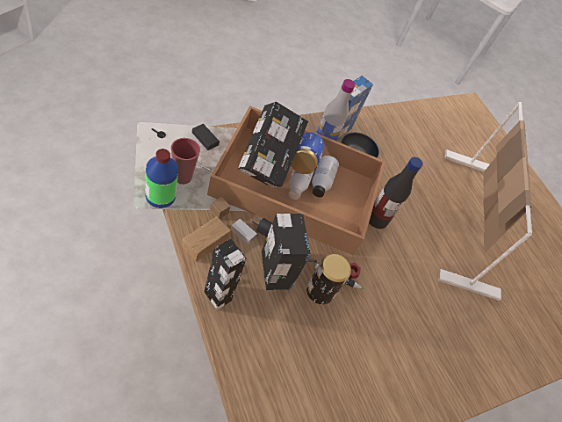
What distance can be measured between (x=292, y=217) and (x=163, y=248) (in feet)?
2.890

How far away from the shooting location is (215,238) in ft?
3.728

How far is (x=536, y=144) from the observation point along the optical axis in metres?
2.610

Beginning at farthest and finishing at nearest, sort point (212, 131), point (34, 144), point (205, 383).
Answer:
point (34, 144)
point (205, 383)
point (212, 131)

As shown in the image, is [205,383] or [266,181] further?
[205,383]

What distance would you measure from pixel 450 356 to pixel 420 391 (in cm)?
12.0

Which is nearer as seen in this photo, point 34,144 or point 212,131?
point 212,131

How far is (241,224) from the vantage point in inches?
47.05

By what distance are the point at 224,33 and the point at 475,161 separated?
1524 mm

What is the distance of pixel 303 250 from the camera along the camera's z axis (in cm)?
102.2

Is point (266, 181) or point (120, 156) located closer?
point (266, 181)

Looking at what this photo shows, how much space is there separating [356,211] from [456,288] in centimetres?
30.5

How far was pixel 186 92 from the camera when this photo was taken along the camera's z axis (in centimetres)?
226.3

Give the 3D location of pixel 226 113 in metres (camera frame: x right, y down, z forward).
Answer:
(-0.235, -0.423, 2.247)

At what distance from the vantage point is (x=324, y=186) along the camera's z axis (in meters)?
1.284

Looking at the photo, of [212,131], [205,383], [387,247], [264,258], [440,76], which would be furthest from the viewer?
[440,76]

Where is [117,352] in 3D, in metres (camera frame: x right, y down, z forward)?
(-0.503, 0.435, 1.583)

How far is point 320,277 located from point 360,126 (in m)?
0.595

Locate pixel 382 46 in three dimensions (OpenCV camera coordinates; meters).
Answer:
(0.547, -0.888, 2.783)

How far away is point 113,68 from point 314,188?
4.542 ft

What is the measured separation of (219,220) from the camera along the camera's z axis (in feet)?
3.823

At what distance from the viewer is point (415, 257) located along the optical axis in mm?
1279

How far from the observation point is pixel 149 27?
244.6 centimetres
